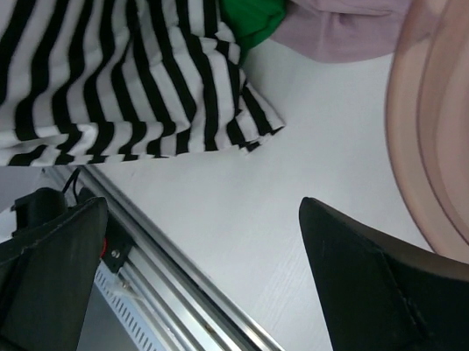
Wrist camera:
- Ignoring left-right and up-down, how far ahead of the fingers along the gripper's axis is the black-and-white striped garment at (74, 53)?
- In the pointing direction, the distance still to close between the jaws and the black-and-white striped garment at (74, 53) is 22 centimeters.
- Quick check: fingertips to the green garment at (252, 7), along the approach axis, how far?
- Along where the gripper points, the separation between its tips and the green garment at (252, 7) is 34 centimeters.
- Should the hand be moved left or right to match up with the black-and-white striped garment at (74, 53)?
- In this image, the black-and-white striped garment at (74, 53) sits on the gripper's left.
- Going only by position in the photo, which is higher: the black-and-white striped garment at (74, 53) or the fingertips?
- In the photo, the black-and-white striped garment at (74, 53) appears higher than the fingertips.
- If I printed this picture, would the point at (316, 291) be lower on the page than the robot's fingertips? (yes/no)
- Yes.
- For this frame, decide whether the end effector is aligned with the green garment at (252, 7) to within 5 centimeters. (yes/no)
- No
